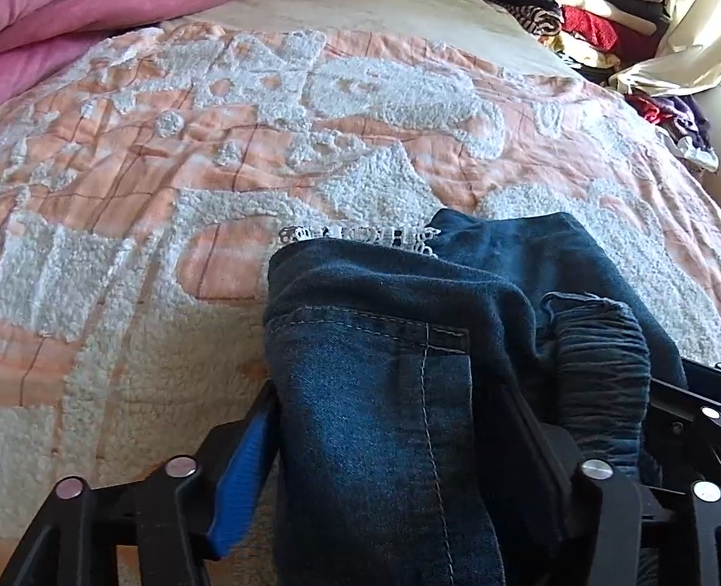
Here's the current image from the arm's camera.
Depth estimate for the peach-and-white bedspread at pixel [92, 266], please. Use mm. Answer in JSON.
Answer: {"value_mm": 174}
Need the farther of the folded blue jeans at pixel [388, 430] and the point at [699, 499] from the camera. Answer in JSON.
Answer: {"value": "folded blue jeans at pixel [388, 430]"}
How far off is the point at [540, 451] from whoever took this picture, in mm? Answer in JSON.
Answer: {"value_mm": 77}
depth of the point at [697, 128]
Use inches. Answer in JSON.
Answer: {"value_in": 40.7}
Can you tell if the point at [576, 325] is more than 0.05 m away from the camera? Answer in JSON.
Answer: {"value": true}
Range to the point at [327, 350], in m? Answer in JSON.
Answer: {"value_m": 0.122}
